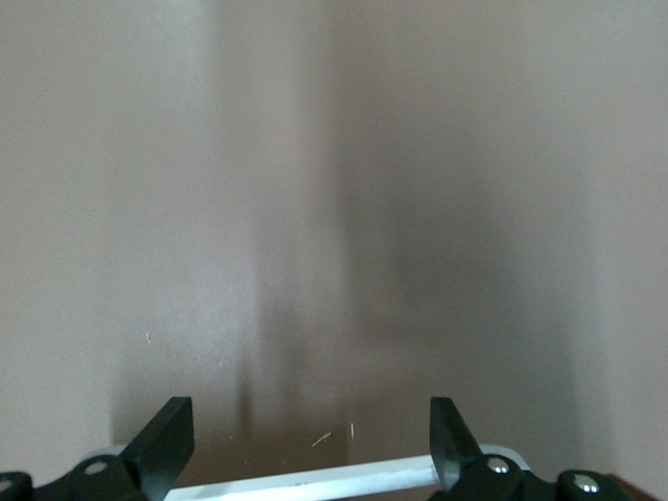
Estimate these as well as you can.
Next: point (161,461) or point (164,188), which is closer to the camera? Point (161,461)
How far does the camera sit from point (494,450)? 30.7 cm
Could you work out the distance between point (161,461) and point (585,307)? 34.0 cm
What's the camera's distance to point (585,307)? 33.8 cm
please estimate depth for point (601,196) 34.8 cm
Find the distance between point (122,34) and the camera. 31.1 cm
